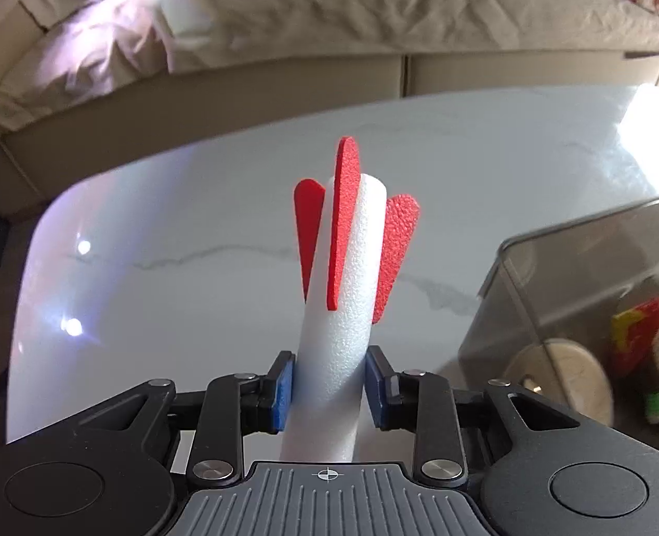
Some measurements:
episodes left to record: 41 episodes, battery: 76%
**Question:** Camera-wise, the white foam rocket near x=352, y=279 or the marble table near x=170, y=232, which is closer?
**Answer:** the white foam rocket

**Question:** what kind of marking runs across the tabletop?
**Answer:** grey marble-like veins

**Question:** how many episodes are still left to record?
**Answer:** 41 episodes

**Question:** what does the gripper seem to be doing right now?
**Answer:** gripping a foam rocket

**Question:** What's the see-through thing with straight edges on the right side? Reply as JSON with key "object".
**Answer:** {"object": "clear container"}

